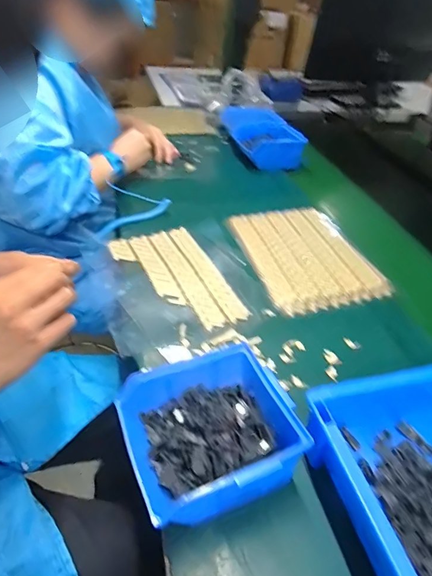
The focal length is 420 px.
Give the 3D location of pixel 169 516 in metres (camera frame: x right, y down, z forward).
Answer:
(-0.033, 0.164, 0.305)

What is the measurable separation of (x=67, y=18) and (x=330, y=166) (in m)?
0.65

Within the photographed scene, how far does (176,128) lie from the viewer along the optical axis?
109.8 centimetres

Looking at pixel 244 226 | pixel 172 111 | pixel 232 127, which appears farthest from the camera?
pixel 172 111

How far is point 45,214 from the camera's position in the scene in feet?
2.13

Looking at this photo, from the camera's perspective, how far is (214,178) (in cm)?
89.3

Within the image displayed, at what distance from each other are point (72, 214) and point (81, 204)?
22 millimetres

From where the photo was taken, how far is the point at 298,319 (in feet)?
1.78

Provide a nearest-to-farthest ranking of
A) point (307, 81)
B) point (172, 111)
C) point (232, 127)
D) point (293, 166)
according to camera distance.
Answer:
point (293, 166) < point (232, 127) < point (172, 111) < point (307, 81)

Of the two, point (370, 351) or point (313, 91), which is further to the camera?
point (313, 91)

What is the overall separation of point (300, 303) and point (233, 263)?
12.4 cm

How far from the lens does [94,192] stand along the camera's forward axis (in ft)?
2.28

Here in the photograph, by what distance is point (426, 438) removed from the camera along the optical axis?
15.19 inches

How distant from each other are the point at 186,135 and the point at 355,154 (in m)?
0.53

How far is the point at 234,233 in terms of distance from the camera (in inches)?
27.15

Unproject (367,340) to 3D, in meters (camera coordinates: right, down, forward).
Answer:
(0.188, 0.065, 0.518)

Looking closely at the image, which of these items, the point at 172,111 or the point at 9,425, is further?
the point at 172,111

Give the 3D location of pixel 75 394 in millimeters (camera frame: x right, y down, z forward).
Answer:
(-219, 166, 658)

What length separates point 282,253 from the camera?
65.8 cm

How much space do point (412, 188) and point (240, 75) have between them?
1.851 ft

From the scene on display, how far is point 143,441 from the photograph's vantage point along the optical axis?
37.5 cm

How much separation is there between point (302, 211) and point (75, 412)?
50.5 cm

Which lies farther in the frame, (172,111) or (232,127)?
(172,111)
